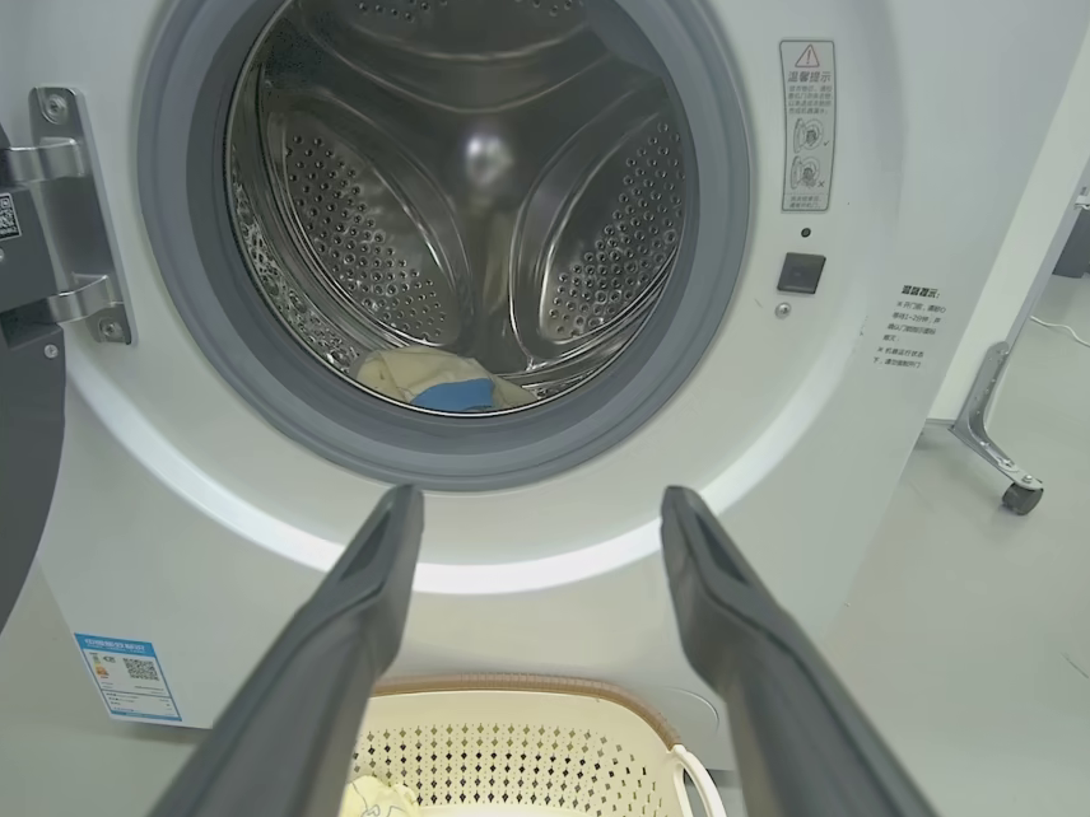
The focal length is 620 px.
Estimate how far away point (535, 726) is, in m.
0.503
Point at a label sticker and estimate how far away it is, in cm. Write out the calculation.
Position in the image: (807, 54)
Endpoints: (807, 41), (807, 210)
Apparent size = 210 - 41 = 169 px
Physical size ≈ 8.2 cm
Depth = focal length × physical size / apparent size = 620 × 8.2 / 169 = 30.1 cm
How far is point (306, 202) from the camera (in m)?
0.450
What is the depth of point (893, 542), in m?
0.942
